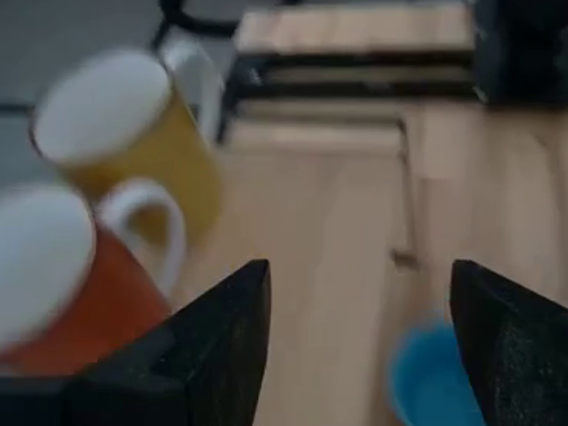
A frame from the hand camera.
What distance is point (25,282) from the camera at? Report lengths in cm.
24cm.
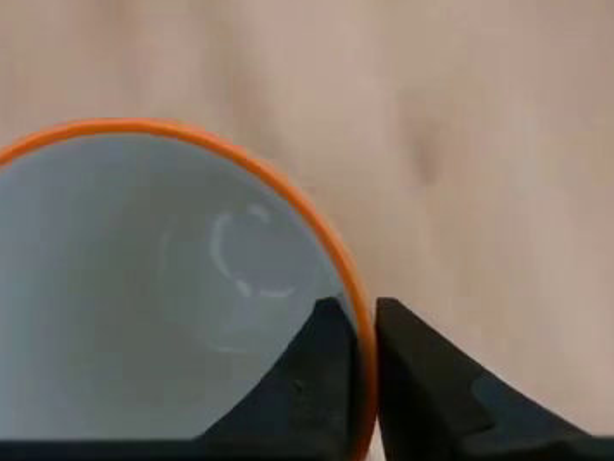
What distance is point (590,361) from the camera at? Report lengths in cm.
20cm.
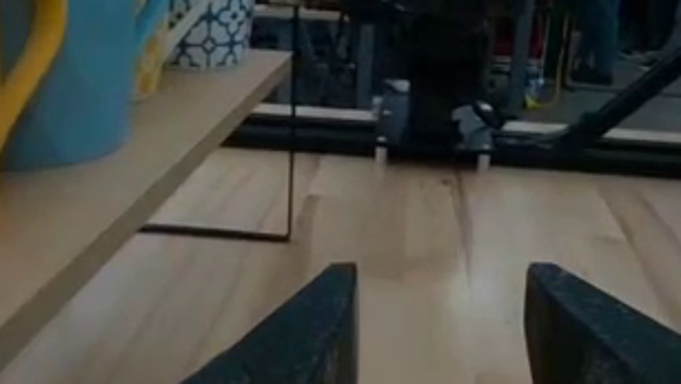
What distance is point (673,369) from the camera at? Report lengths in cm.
7cm.
